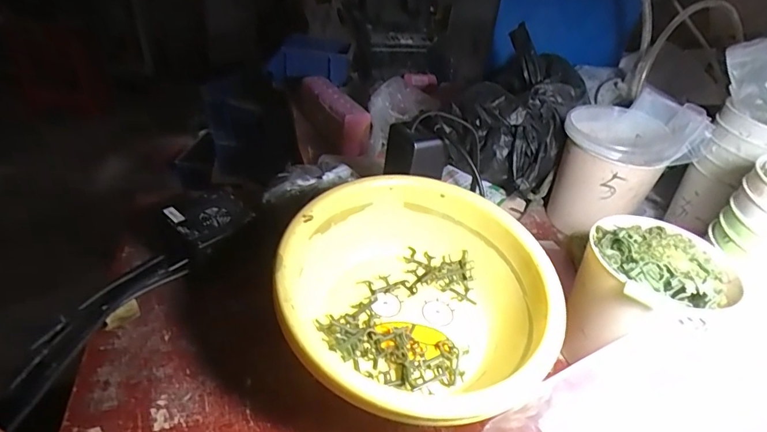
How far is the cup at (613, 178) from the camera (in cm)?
56.5
